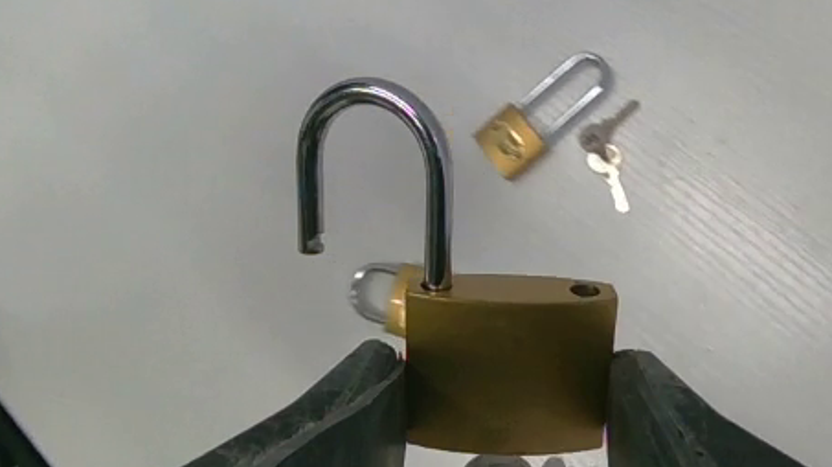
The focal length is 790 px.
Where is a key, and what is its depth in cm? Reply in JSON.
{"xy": [605, 160], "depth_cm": 38.8}
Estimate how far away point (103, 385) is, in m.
0.48
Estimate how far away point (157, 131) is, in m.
0.48
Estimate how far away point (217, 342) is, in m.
0.45
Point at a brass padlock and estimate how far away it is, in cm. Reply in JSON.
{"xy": [513, 142], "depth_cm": 39.7}
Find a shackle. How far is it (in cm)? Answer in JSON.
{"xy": [393, 96], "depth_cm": 13.2}
